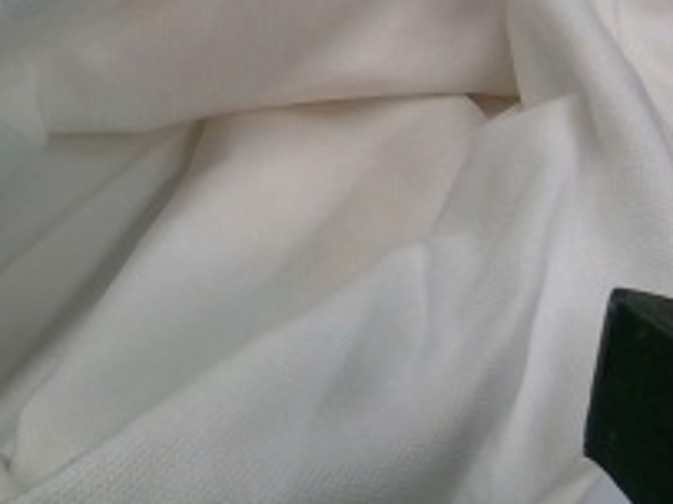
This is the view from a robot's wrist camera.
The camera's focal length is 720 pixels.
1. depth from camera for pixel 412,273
Approximately 5.5 in.
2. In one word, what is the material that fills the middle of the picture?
Fabric
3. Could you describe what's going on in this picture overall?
The view is almost entirely filled with pale, off-white fabric lying in loose folds and creases. A dark, blocky shape, probably part of the gripper, pokes in at the lower right edge. The image is soft and a little blurry.
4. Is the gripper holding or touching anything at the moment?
It doesn't appear to be gripping anything, though I can't tell whether the dark part at the edge is touching the cloth.
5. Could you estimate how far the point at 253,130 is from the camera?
8.4 in or so.
